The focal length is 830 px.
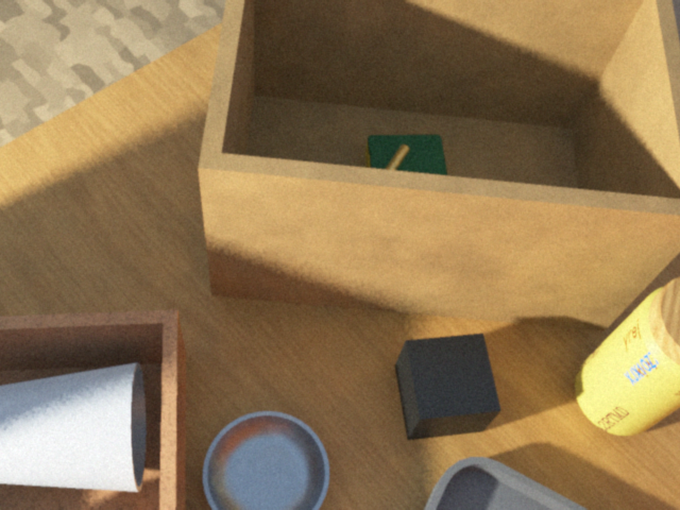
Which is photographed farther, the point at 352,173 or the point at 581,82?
the point at 581,82

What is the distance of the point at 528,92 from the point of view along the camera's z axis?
0.68m

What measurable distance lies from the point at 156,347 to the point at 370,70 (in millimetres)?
280

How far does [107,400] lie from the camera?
0.49 metres

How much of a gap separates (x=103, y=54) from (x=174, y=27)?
0.15 meters

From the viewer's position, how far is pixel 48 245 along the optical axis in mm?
626

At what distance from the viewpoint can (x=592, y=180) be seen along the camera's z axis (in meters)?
0.66

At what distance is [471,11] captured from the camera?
60.6 centimetres

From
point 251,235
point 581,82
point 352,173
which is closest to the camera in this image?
point 352,173

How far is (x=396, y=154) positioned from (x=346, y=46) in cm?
9.3

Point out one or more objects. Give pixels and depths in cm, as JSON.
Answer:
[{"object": "jar", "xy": [664, 355], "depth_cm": 49.0}, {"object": "block", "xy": [446, 386], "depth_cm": 54.9}, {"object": "bowl", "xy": [266, 465], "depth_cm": 55.9}]

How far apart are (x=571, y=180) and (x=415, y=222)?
24.2cm

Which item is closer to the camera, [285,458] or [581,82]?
[285,458]

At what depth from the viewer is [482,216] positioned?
19.58 inches

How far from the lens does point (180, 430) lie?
1.713ft

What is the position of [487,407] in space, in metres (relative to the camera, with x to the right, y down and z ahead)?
(0.097, 0.100, 0.545)

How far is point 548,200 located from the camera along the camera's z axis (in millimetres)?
481

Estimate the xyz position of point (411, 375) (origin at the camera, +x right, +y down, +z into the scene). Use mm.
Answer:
(48, 80, 551)
